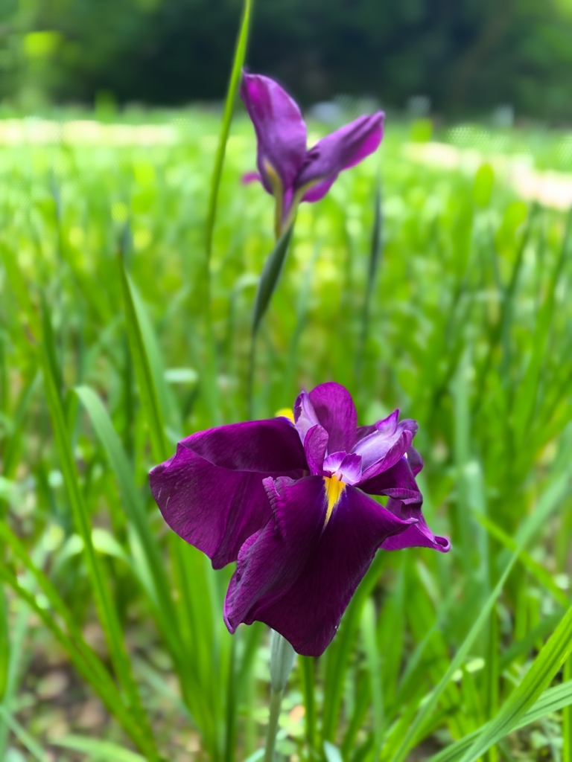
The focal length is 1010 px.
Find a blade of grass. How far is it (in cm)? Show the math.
Position in the image: (131, 505)
Opposite edges: (86, 386), (177, 652)
Span in pixels = √((177 − 86)² + (652 − 386)²) = 281 px
True span ≈ 14.8 cm
Depth = focal length × true span ÷ span in pixels = 1010 × 14.8 ÷ 281 = 53.2 cm
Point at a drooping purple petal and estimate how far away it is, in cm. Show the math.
Position in the image: (307, 562)
Opposite edges: (231, 632), (357, 490)
Span in pixels = √((357 − 231)² + (632 − 490)²) = 190 px
True span ≈ 6.8 cm
Depth = focal length × true span ÷ span in pixels = 1010 × 6.8 ÷ 190 = 36.1 cm
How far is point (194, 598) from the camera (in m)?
0.566
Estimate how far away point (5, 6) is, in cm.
64.5
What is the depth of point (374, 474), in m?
0.365
